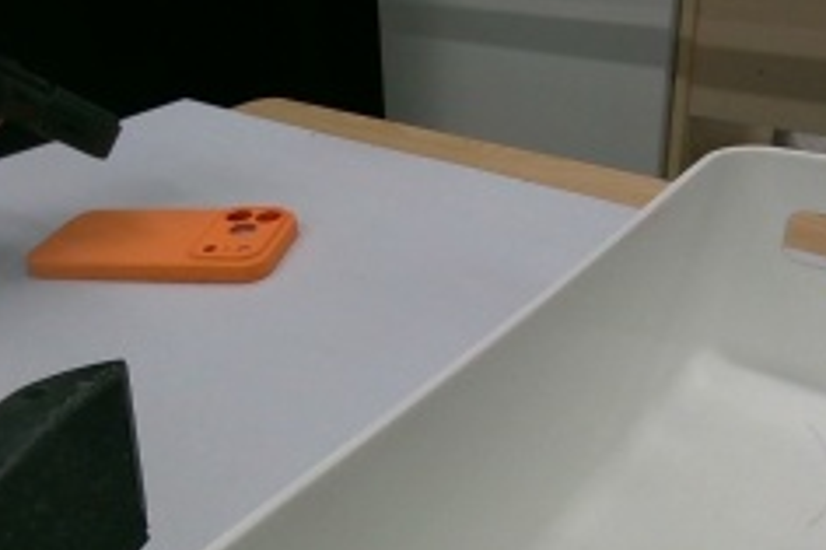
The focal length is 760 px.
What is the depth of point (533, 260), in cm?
41.8
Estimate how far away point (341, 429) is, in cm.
30.9
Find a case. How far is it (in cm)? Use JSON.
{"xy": [162, 243], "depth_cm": 44.4}
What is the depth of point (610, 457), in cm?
27.5
